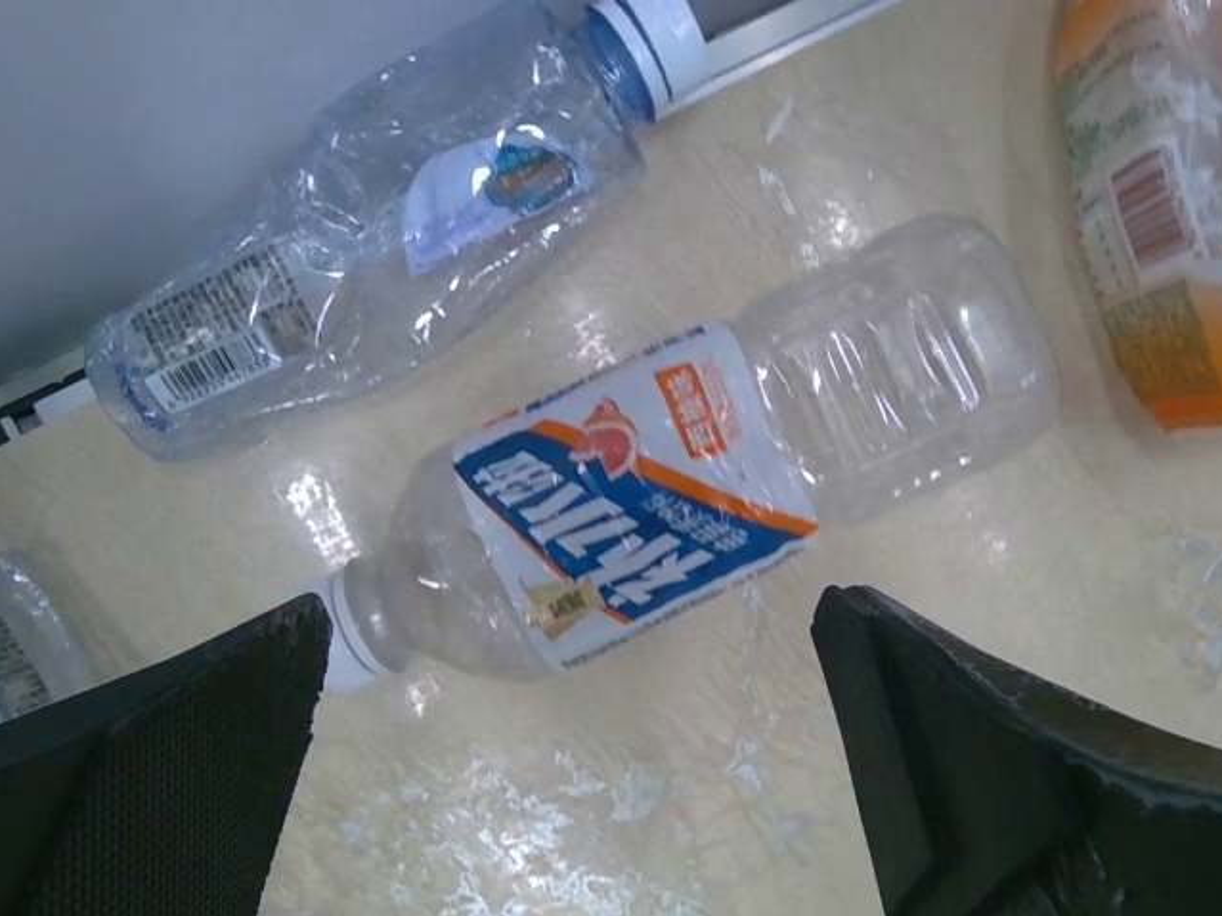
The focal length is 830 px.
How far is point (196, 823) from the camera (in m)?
0.098
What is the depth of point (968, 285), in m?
0.191
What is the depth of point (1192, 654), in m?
0.259
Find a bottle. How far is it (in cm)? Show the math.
Position in the image: (469, 157)
Opposite edges: (318, 121), (492, 312)
Span in the image = √((492 − 318)² + (312 − 121)²) = 258 px
True span ≈ 6.9 cm
Distance = focal length × true span ÷ span in the image = 830 × 6.9 ÷ 258 = 22.2 cm
